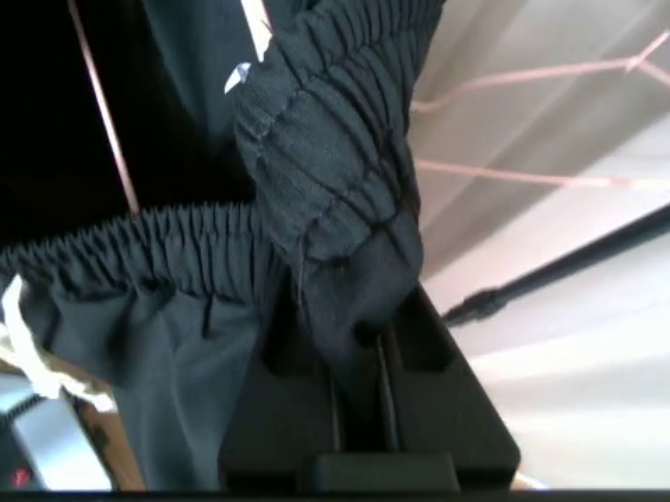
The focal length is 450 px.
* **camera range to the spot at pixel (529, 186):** 76.1 centimetres
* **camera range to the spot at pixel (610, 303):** 77.6 centimetres
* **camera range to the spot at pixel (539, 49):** 59.7 centimetres
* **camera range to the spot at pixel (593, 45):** 55.1 centimetres
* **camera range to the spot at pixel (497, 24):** 61.6 centimetres
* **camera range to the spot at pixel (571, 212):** 73.9 centimetres
